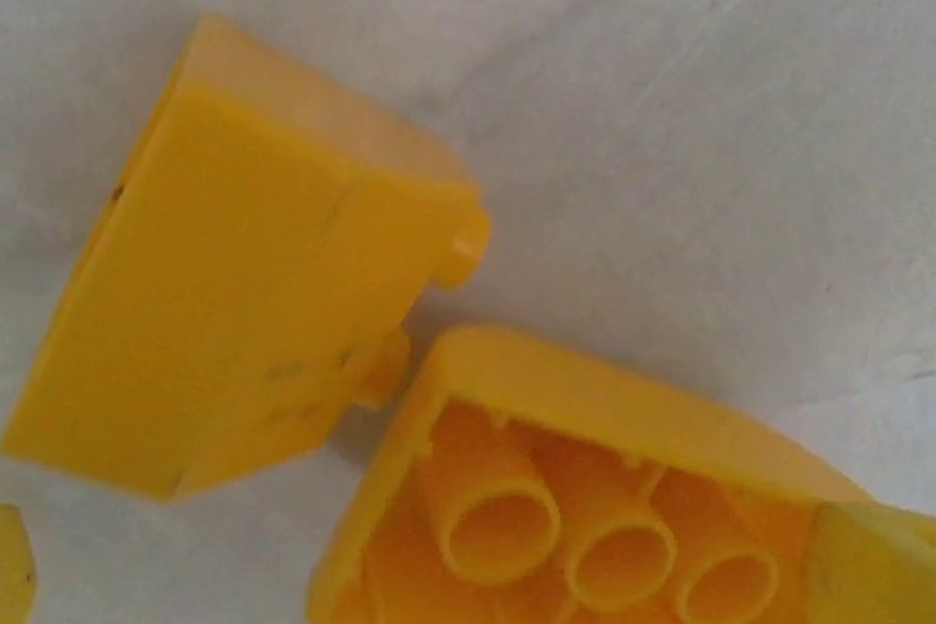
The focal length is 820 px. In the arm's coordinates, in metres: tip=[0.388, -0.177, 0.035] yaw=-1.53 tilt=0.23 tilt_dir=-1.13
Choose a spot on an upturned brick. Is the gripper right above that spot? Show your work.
Upturned brick: pixel (587, 537)
Going straight down, the gripper lands at: (417, 546)
Error right in the image ≈ 0.016 m
Error up in the image ≈ 0.004 m
Image right, in the arm's axes = (cos(yaw), sin(yaw)) = (cos(-1.53), sin(-1.53)) = (0.041, -0.999)
Image up, in the arm's axes = (-sin(yaw), cos(yaw)) = (0.999, 0.041)
Move = error right × image right + error up × image up = 0.016 × (0.041, -0.999) + 0.004 × (0.999, 0.041) = (0.005, -0.016) m
Goal = tip + move = (0.388, -0.177) + (0.005, -0.016) = (0.393, -0.193) m
Length of the move = √(0.005² + (-0.016)²) = 0.017 m
Lined up (within 0.02 m)? 0.017 < 0.02, so yes
